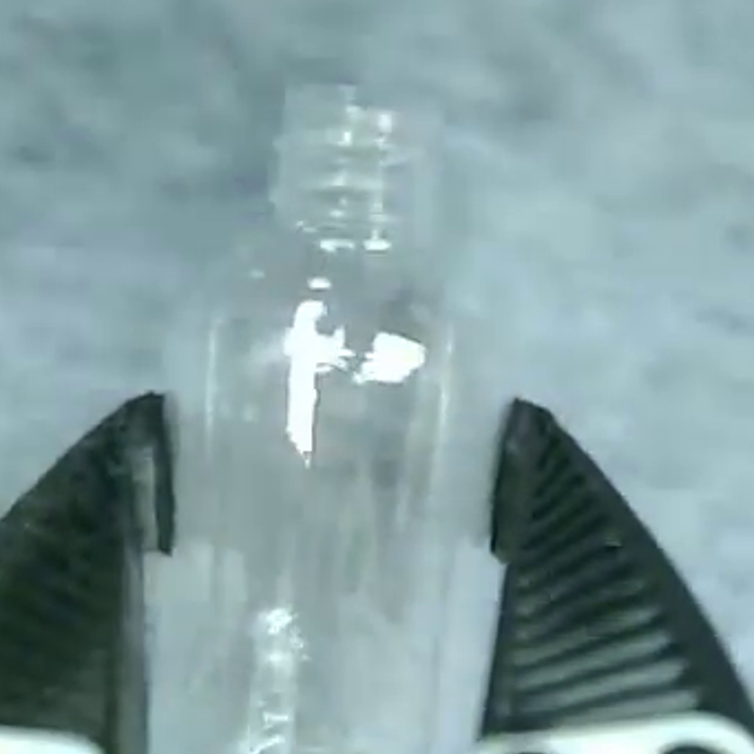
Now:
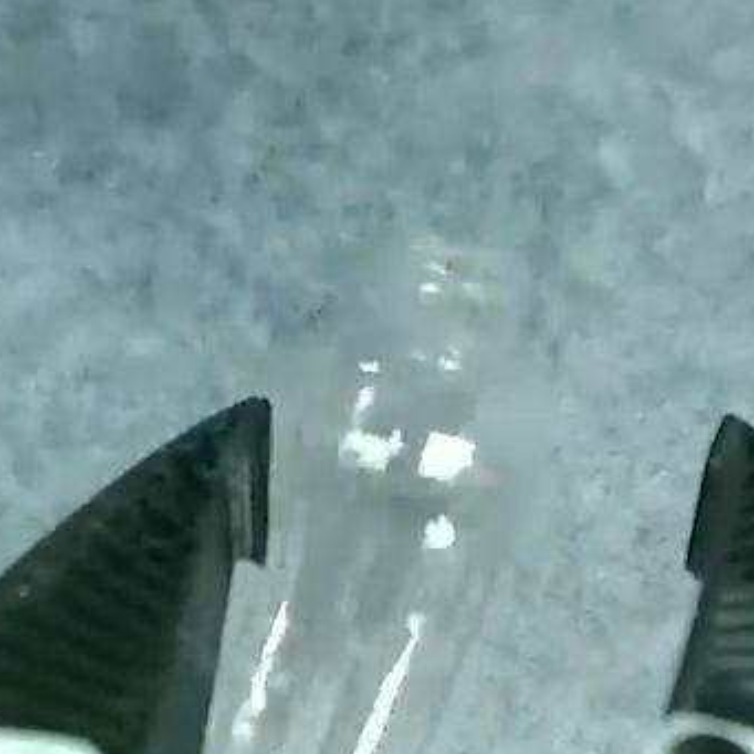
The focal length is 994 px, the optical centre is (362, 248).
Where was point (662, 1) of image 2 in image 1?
out of view
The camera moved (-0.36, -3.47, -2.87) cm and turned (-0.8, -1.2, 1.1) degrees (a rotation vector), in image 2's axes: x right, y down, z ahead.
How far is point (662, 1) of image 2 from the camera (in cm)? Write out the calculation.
In image 1: out of view, so can't triangulate
Estimated depth ≈ 13.2 cm
